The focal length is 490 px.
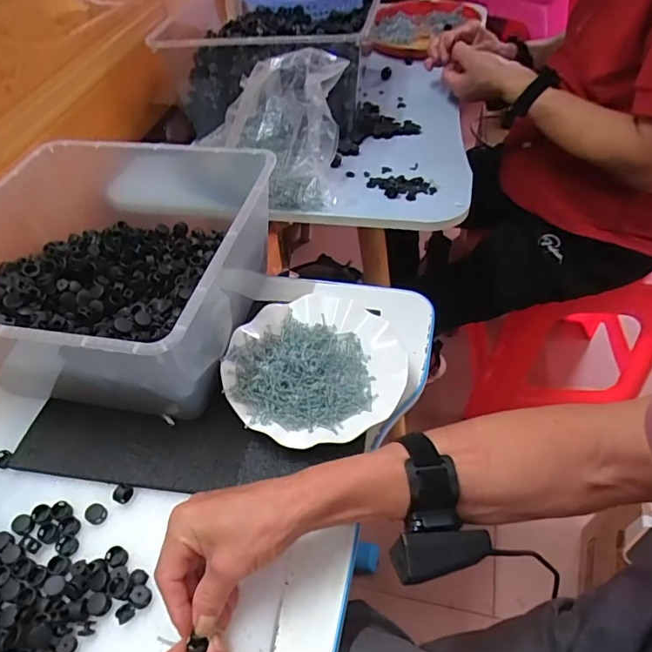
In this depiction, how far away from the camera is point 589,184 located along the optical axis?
0.710 m

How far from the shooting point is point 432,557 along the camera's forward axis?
1.103 ft

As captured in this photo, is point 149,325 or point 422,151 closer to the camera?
point 149,325

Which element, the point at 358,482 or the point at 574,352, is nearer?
the point at 358,482

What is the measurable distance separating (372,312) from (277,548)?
293 mm

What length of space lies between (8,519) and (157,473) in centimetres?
13.9

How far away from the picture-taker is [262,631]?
0.358 metres

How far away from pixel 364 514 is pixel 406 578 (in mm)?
52

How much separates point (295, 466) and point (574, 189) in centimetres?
58.6

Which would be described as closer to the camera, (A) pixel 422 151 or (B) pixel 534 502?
(B) pixel 534 502

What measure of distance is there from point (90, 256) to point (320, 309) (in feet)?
0.923

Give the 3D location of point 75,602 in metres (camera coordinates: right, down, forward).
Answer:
(-0.201, 0.222, 0.367)

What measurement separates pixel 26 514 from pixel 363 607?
12.56 inches

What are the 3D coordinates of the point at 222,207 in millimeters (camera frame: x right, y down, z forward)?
(-137, -153, 655)

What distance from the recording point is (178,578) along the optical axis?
334mm

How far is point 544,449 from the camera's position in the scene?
351 millimetres

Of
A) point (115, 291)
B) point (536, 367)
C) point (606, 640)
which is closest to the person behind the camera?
point (606, 640)

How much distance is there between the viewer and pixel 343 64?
0.591 metres

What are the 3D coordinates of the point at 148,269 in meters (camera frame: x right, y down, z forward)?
(-0.221, -0.068, 0.609)

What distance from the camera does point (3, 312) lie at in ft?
1.548

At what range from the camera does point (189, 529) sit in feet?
1.089

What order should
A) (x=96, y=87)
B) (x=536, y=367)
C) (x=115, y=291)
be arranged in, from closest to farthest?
(x=115, y=291) < (x=96, y=87) < (x=536, y=367)

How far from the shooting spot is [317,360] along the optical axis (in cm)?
49.8
